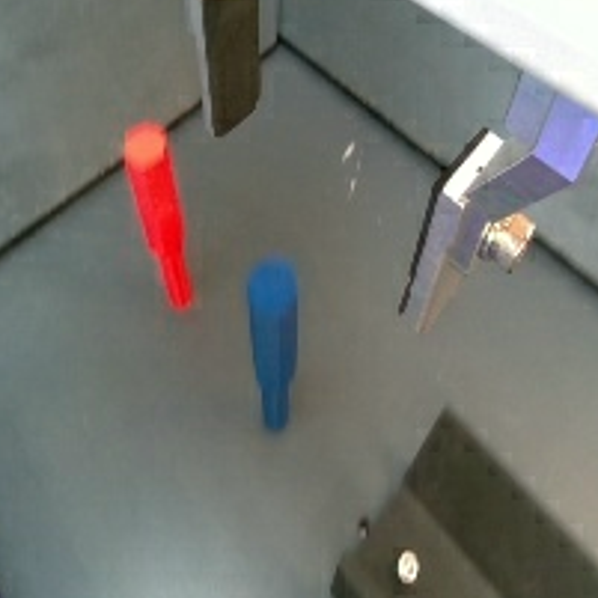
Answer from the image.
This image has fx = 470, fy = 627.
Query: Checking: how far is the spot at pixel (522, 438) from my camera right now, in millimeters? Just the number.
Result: 275
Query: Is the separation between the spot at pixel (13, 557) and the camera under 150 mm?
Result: No.
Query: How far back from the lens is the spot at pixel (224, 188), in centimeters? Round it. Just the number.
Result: 36
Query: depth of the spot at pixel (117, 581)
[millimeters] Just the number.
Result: 235
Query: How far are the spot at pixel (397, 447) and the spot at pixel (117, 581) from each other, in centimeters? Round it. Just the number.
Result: 16
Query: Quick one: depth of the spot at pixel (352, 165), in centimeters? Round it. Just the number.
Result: 37
